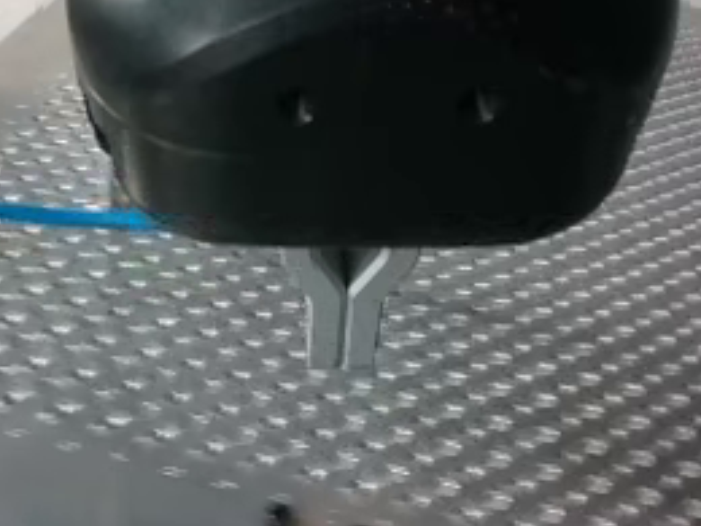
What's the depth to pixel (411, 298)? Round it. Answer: about 40cm
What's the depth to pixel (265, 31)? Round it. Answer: about 7cm
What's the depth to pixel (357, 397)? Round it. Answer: about 34cm
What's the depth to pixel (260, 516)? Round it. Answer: about 29cm
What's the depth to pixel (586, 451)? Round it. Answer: about 35cm
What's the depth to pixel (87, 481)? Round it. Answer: about 28cm
